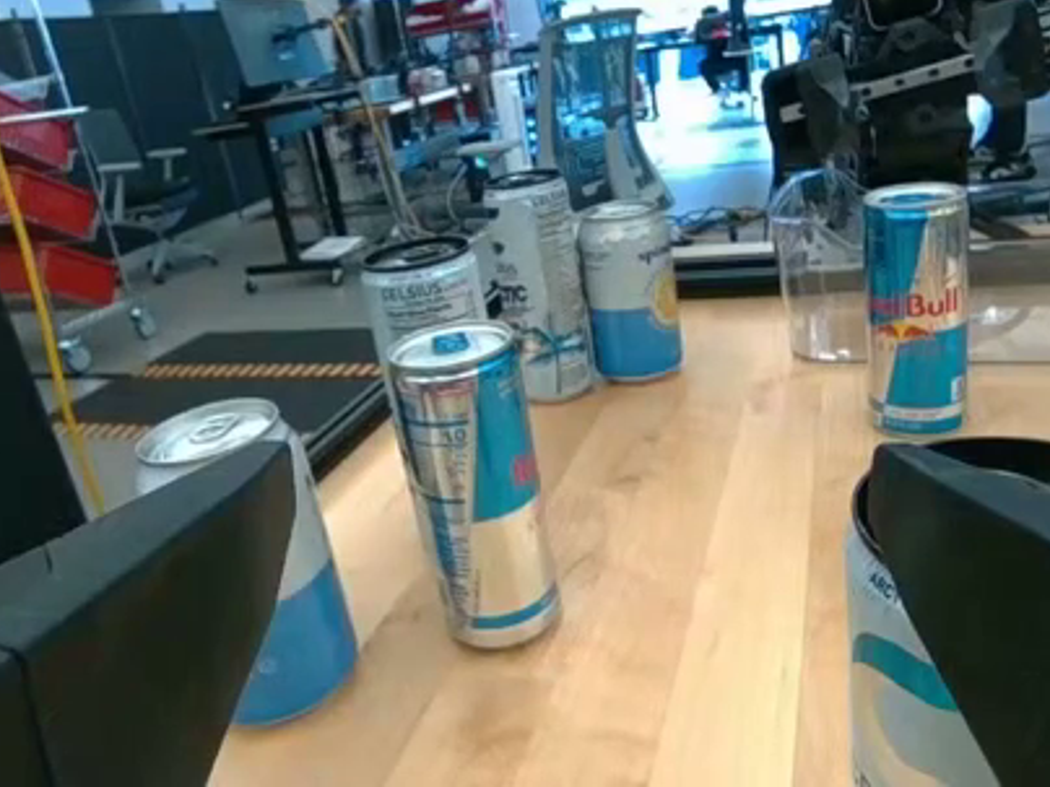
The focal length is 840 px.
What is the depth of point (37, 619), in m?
0.06
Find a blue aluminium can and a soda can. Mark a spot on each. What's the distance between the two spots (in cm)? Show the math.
Blue aluminium can: at (916, 211), depth ≈ 44.6 cm
Soda can: at (453, 362), depth ≈ 32.8 cm
Gap in the image plane ≈ 24.7 cm
Depth gap = 44.6 − 32.8 = 11.8 cm
Total distance = √(gap in the image plane² + depth gap²) = √(24.7² + 11.8²) = 27.4 cm
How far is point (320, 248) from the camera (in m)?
4.94
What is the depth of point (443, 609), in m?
0.40
